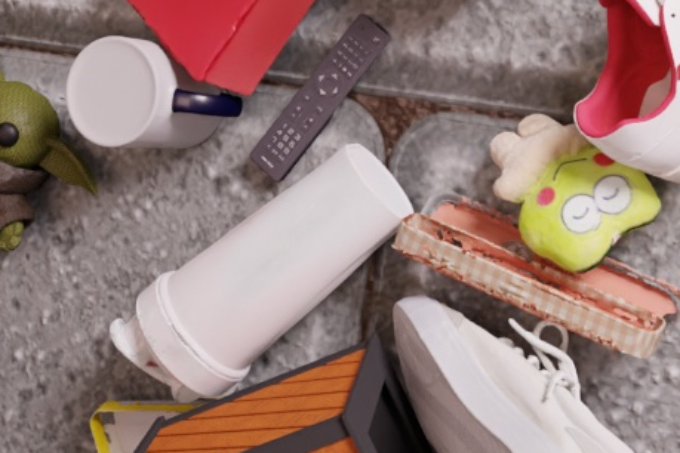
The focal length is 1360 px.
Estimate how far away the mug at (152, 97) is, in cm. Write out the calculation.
Edge pixels: (66, 94), (242, 100)
Physical size across the view: about 12.9 cm
Size in pixels = sqrt((242 - 66)^2 + (100 - 94)^2) = 176 px
Depth = focal length * physical size / size in pixels = 1360 * 12.9 / 176 = 99.7 cm
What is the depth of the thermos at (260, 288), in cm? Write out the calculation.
Edge pixels: (149, 376), (376, 158)
Physical size across the view: about 22.2 cm
Size in pixels = sqrt((376 - 149)^2 + (376 - 158)^2) = 315 px
Depth = focal length * physical size / size in pixels = 1360 * 22.2 / 315 = 95.8 cm
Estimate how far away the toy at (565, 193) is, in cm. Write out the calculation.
Edge pixels: (498, 133), (601, 261)
Physical size across the view: about 10.7 cm
Size in pixels = sqrt((601 - 498)^2 + (261 - 133)^2) = 164 px
Depth = focal length * physical size / size in pixels = 1360 * 10.7 / 164 = 88.7 cm
